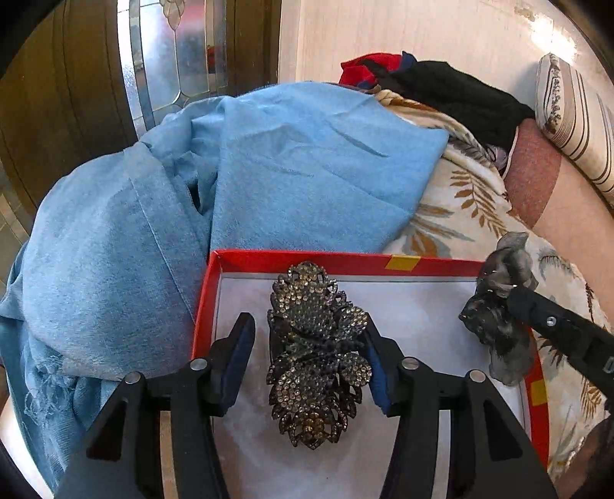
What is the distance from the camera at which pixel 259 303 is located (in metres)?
0.143

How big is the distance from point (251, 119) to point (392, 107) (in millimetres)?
331

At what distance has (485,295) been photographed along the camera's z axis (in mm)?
129

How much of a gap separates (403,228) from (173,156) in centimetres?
24.9

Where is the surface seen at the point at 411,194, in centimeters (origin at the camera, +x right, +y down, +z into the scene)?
(12.2, -7.2, 24.6)

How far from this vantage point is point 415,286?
16.8 cm

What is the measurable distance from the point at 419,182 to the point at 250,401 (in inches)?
11.30

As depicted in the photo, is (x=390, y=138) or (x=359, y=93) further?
(x=359, y=93)

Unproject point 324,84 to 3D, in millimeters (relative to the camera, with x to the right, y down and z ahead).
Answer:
(38, -351, 385)

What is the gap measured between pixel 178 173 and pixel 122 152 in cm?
16.5

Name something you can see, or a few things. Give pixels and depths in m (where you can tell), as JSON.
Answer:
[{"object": "large rhinestone hair clip", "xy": [317, 353], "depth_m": 0.090}, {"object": "shallow red box", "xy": [345, 262], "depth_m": 0.149}, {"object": "striped pillow", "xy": [576, 119]}, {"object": "light blue shawl", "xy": [192, 184], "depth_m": 0.179}]

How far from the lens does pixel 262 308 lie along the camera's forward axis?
141 mm

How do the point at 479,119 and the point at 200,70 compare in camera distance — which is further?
the point at 200,70

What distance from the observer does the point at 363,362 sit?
8.8cm

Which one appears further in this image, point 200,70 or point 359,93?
point 200,70

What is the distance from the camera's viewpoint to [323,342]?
0.302 feet

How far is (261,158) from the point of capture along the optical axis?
0.223 m

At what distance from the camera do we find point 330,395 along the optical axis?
8.8 cm
